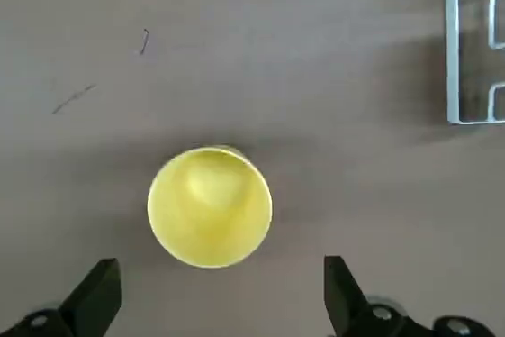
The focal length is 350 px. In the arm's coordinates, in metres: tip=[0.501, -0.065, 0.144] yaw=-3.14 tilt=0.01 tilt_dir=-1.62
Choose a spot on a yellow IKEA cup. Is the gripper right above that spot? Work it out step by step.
Yellow IKEA cup: pixel (209, 205)
Spot straight below the gripper: (234, 186)
Error right in the image: about -0.021 m
Error up in the image: about -0.017 m
Image right, in the arm's axes = (cos(yaw), sin(yaw)) = (cos(-3.14), sin(-3.14)) = (-1.000, -0.002)
Image up, in the arm's axes = (-sin(yaw), cos(yaw)) = (0.002, -1.000)
Move = error right * image right + error up * image up = -0.021 * (-1.000, -0.002) + (-0.017) * (0.002, -1.000) = (0.021, 0.017) m
Goal = tip + move = (0.501, -0.065) + (0.021, 0.017) = (0.522, -0.048) m
Length of the move = sqrt(0.021^2 + 0.017^2) = 0.027 m
Lined up (within 0.02 m)? 0.027 >= 0.02, so no
